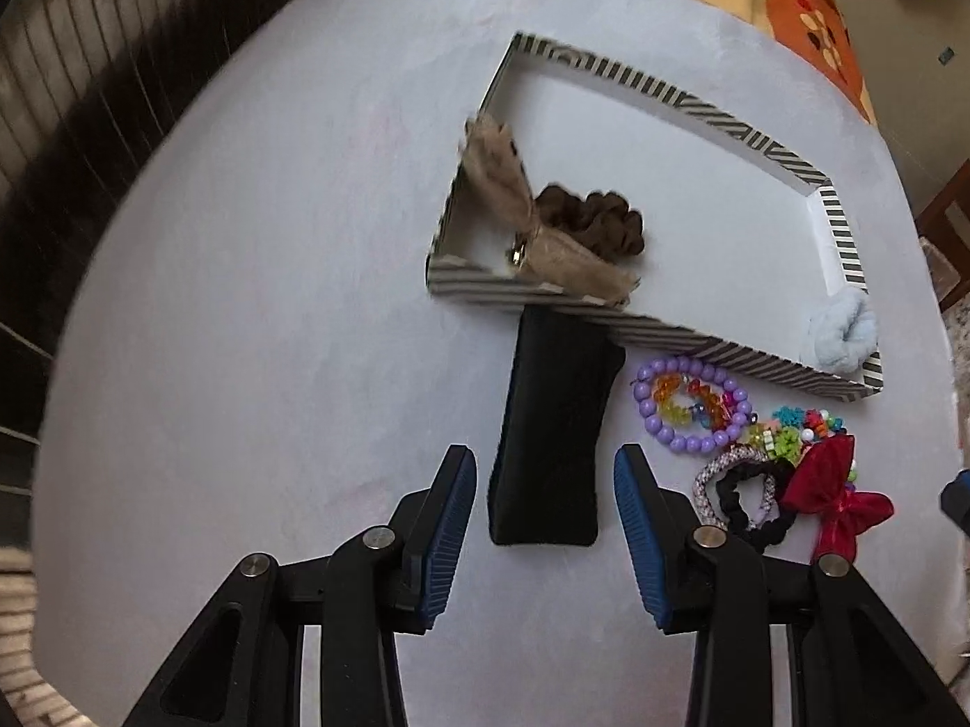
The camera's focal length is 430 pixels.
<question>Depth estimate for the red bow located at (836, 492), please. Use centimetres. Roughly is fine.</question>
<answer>About 22 cm</answer>
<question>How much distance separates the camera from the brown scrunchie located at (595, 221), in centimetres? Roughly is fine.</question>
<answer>About 23 cm</answer>
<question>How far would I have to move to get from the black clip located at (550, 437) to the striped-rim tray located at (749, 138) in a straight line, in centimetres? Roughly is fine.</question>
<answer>About 32 cm</answer>
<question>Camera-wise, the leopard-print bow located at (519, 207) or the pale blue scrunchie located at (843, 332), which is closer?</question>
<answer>The leopard-print bow</answer>
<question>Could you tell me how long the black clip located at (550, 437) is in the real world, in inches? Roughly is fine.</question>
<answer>About 4 in</answer>
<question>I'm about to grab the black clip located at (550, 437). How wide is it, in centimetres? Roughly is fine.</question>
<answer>About 4 cm</answer>
